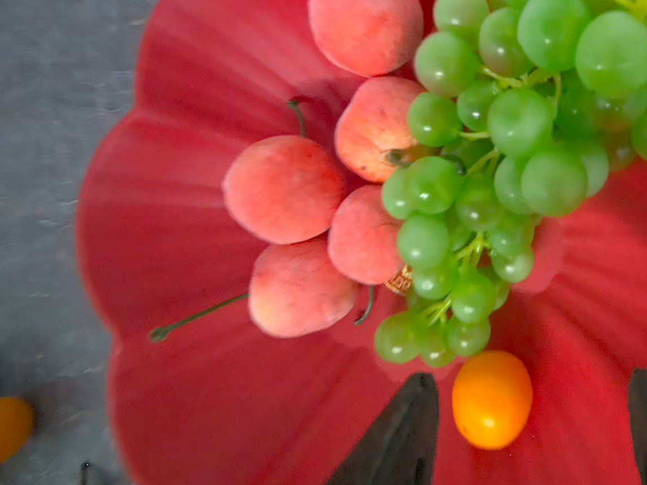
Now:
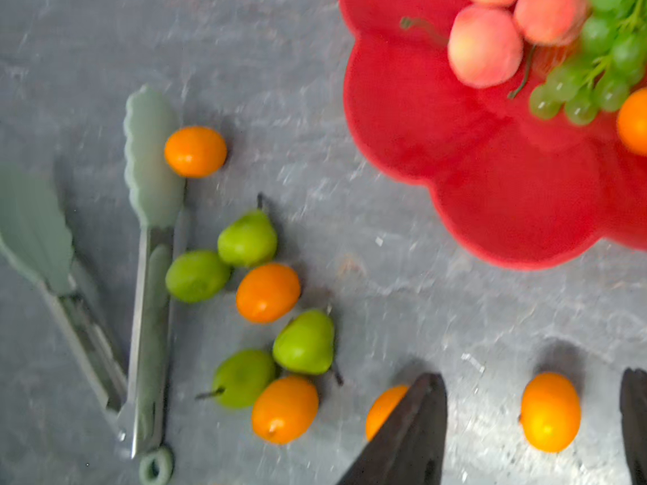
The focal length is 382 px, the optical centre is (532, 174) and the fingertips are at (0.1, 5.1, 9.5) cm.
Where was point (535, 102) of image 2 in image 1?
[383, 345]
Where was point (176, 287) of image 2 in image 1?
out of view
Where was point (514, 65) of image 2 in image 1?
[342, 307]
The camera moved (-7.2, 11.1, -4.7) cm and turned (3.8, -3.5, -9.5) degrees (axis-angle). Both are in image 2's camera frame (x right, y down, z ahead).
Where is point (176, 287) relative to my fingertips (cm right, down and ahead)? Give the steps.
In image 1: out of view, so can't triangulate
Estimated depth ≈ 23.9 cm
Right of the camera ≈ -22.3 cm
Down from the camera ≈ 6.6 cm
From the fingertips = (right, down, depth) - fingertips = (-22.3, 6.6, 23.9) - (0.1, 5.1, 9.5) = (-22.4, 1.5, 14.4) cm
Is that point where the fingertips would close? no
